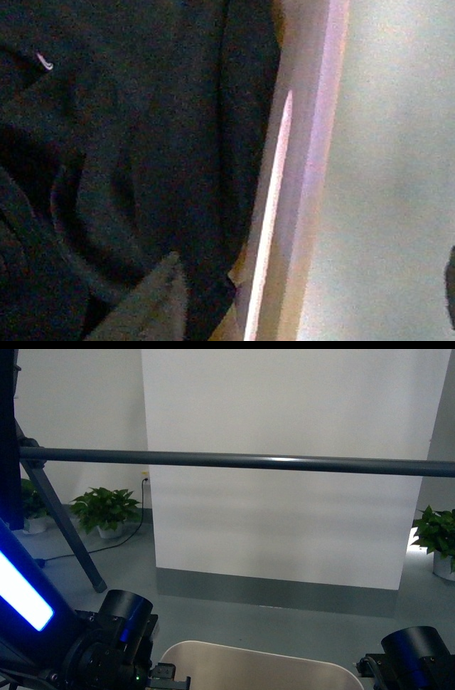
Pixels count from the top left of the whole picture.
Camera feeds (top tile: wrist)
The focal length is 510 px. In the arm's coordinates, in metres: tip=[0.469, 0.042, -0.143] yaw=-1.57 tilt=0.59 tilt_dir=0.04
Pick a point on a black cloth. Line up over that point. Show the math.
Black cloth: at (48, 120)
Going straight down, the gripper lands at: (302, 262)
Error right in the picture ≈ -0.111 m
Error up in the picture ≈ 0.043 m
Picture right, in the arm's axes = (cos(yaw), sin(yaw)) = (cos(-1.57), sin(-1.57)) = (0.001, -1.000)
Picture up, in the arm's axes = (-sin(yaw), cos(yaw)) = (1.000, 0.001)
Move = error right × picture right + error up × picture up = -0.111 × (0.001, -1.000) + 0.043 × (1.000, 0.001) = (0.043, 0.111) m
New position = tip + move = (0.469, 0.042) + (0.043, 0.111) = (0.512, 0.153) m
Length of the move = √(0.043² + 0.111²) = 0.119 m
Lined up to begin with (within 0.02 m)? 0.119 ≥ 0.02, so no
